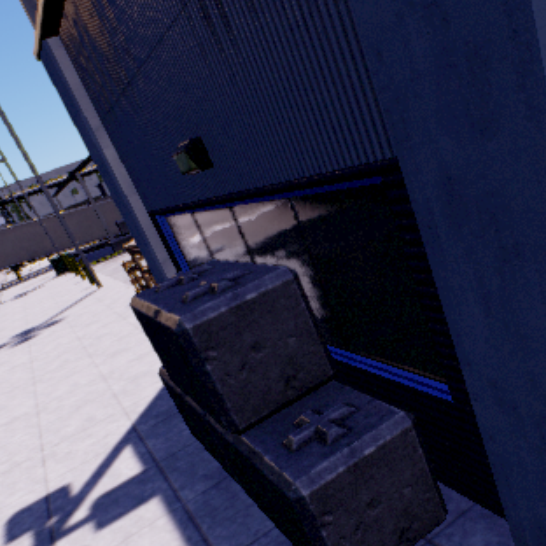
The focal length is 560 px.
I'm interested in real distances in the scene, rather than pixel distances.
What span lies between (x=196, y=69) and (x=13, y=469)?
21.3 feet

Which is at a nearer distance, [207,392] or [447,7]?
[447,7]

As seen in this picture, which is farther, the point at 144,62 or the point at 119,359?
the point at 119,359

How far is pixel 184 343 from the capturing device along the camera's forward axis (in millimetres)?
4026

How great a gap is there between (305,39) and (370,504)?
2.78m

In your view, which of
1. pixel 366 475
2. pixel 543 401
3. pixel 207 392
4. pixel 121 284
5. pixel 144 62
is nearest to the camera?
pixel 543 401

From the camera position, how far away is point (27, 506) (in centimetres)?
703

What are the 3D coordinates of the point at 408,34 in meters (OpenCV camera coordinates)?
(0.54, -0.89, 2.27)

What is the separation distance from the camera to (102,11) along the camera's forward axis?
21.3 ft

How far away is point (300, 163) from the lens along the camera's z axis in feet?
13.2

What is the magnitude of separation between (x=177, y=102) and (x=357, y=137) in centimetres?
287

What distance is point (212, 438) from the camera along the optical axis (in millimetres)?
5262

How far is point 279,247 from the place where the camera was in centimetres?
541

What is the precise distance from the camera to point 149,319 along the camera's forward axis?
492 centimetres

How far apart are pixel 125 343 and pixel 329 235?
32.8ft

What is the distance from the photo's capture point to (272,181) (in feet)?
15.0

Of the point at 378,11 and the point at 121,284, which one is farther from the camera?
the point at 121,284

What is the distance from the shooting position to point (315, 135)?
3668 millimetres

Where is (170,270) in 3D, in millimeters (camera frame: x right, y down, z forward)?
(-1535, 50, 9404)

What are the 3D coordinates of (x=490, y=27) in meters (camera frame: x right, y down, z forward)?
(0.72, -0.79, 1.90)

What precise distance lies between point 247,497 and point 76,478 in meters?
3.07

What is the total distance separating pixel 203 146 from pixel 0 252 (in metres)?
45.4

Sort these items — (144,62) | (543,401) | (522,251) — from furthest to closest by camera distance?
(144,62) → (543,401) → (522,251)
